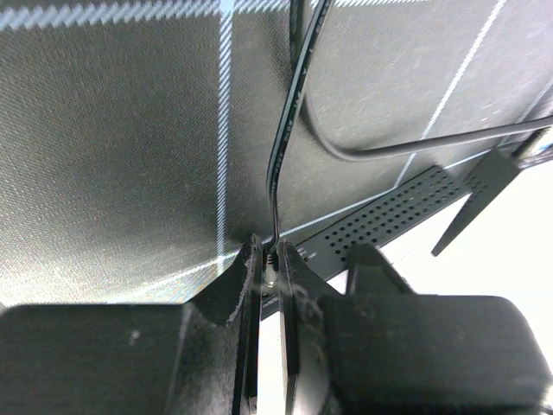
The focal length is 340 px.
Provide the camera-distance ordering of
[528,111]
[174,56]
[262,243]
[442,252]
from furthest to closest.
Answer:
[442,252]
[528,111]
[262,243]
[174,56]

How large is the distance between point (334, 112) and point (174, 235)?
0.232ft

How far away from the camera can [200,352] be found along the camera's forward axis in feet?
0.15

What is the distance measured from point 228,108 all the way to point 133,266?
6.7cm

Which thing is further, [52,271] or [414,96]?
[414,96]

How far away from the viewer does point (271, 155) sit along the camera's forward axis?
0.11 meters

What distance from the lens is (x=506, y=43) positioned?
143 millimetres

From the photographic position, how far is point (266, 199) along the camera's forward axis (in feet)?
0.44

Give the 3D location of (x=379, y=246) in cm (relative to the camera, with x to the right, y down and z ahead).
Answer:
(5.4, 2.0, 17.8)

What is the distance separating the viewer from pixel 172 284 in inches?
5.62

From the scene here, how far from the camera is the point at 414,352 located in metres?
0.03

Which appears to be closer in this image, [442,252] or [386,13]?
[386,13]

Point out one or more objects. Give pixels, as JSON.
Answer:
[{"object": "thin black wire", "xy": [285, 138]}]

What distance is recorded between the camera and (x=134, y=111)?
79mm

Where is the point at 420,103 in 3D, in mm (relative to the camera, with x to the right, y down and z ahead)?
(60, -45, 142)

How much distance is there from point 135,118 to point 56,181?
0.081ft

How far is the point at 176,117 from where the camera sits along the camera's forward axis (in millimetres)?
86
